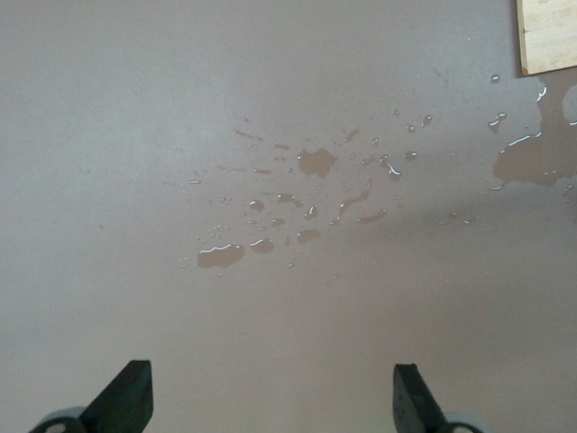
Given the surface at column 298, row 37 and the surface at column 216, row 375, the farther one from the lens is the surface at column 216, row 375.
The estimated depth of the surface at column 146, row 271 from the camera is 24.6 in.
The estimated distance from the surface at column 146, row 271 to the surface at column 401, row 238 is 15.2 in.
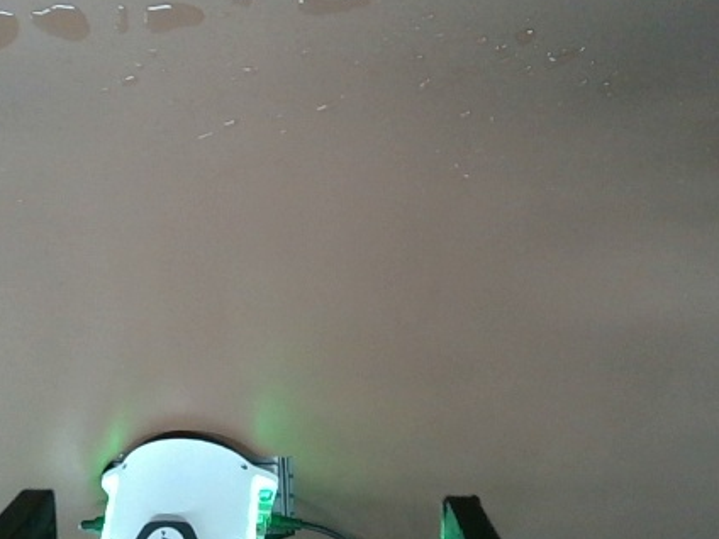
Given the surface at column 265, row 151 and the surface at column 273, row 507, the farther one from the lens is the surface at column 273, row 507.
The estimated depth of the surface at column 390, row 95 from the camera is 17.2 in.
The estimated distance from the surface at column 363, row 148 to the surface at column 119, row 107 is 6.6 in.
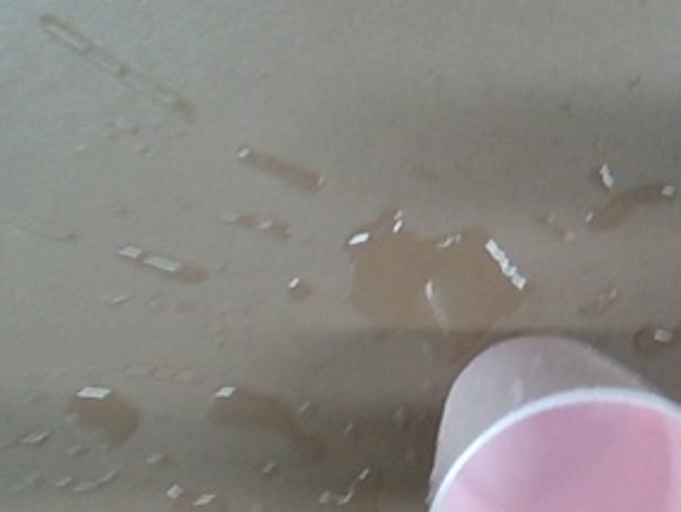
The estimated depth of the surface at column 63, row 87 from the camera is 10.7 in.
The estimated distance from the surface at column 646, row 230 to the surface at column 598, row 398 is 3.5 in.
